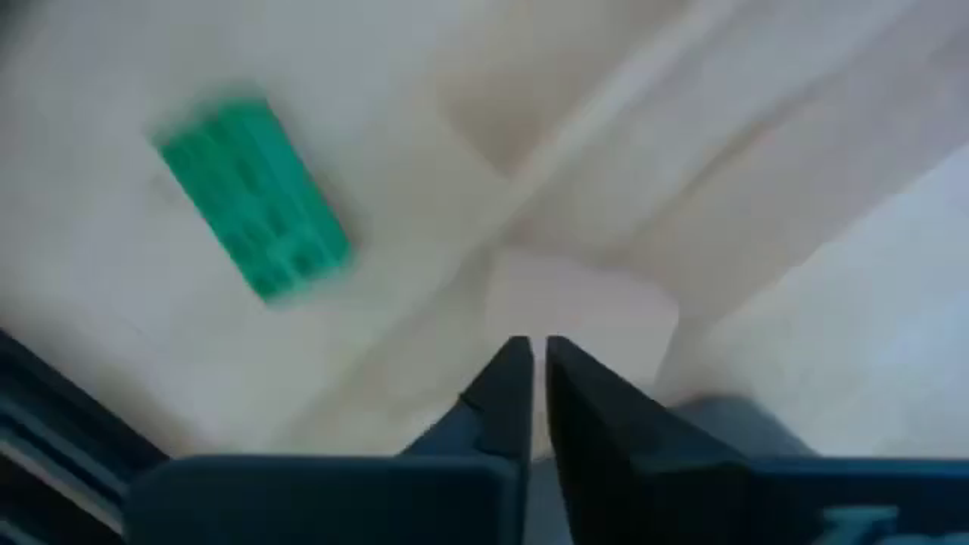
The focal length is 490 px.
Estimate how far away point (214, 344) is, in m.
0.206
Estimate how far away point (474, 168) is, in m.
0.181
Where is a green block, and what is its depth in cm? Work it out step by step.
Location: (255, 199)
Edge pixels: (198, 103), (310, 285)
Size in the image = √((310 - 198)² + (285 - 103)²) = 214 px
True size ≈ 7.7 cm
Distance from the camera = focal length · true size / size in the image = 490 · 7.7 / 214 = 17.6 cm
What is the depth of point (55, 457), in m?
0.208
